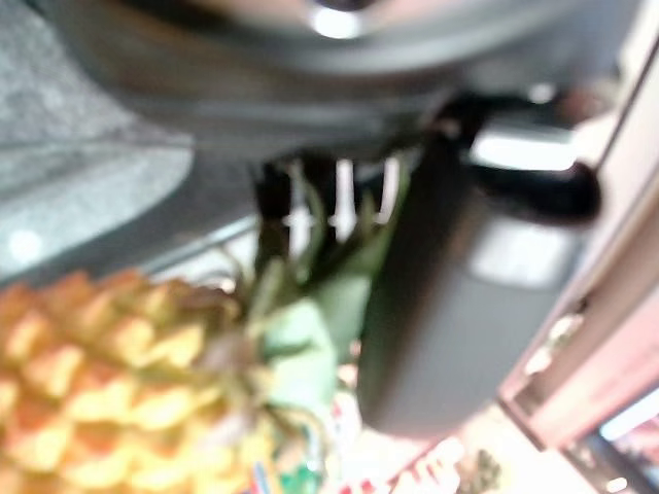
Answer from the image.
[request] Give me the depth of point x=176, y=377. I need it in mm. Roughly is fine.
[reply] Around 90 millimetres.
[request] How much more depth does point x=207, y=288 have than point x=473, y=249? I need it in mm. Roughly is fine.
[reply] It's 57 millimetres deeper.
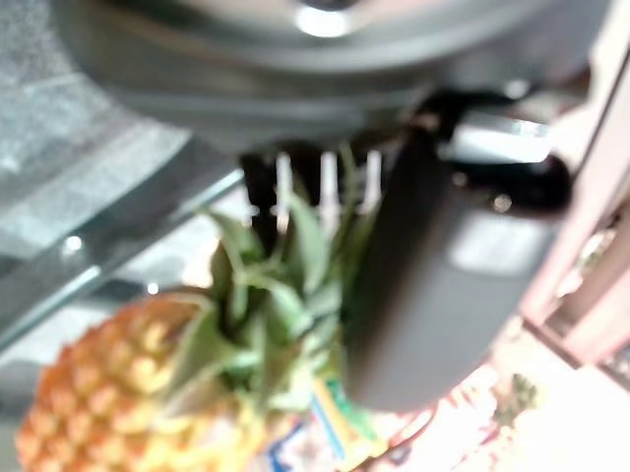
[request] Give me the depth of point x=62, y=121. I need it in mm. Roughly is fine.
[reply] Around 464 millimetres.
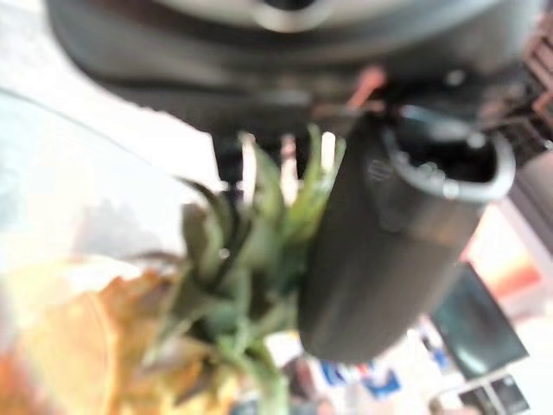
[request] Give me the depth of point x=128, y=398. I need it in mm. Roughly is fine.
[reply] Around 91 millimetres.
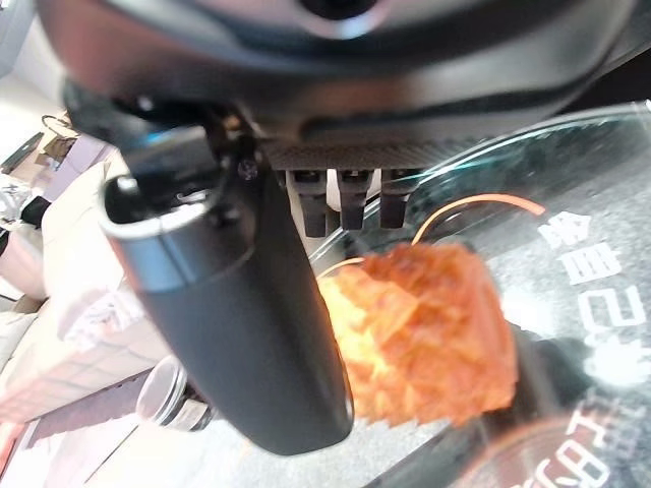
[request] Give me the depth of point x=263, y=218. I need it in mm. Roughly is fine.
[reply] Around 63 millimetres.
